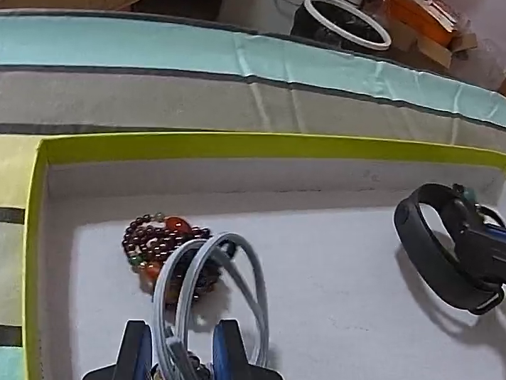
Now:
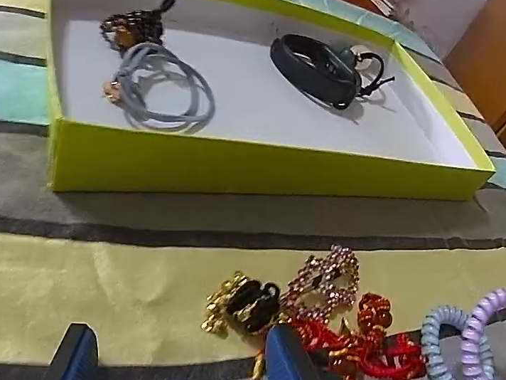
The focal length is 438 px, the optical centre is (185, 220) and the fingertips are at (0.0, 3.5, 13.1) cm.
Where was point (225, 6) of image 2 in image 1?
[299, 162]
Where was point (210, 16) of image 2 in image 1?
[277, 176]
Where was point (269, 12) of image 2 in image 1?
[361, 159]
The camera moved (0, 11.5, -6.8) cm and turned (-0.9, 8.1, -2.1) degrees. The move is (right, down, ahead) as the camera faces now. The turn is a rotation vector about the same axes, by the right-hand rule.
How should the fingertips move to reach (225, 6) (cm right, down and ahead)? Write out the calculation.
Match in image 1: (299, 162)
Lens distortion: too large to triangulate
Estimated depth ≈ 26.8 cm
Right of the camera ≈ 2.7 cm
Down from the camera ≈ -14.4 cm
From the fingertips = (right, down, depth) - fingertips = (2.7, -14.4, 26.8) - (0.0, 3.5, 13.1) = (2.7, -17.9, 13.7) cm
Between the fingers? no
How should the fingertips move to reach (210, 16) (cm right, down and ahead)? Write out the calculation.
Match in image 1: (277, 176)
Lens distortion: too large to triangulate
Estimated depth ≈ 27.0 cm
Right of the camera ≈ 1.6 cm
Down from the camera ≈ -13.7 cm
From the fingertips = (right, down, depth) - fingertips = (1.6, -13.7, 27.0) - (0.0, 3.5, 13.1) = (1.6, -17.2, 13.9) cm
Between the fingers? no
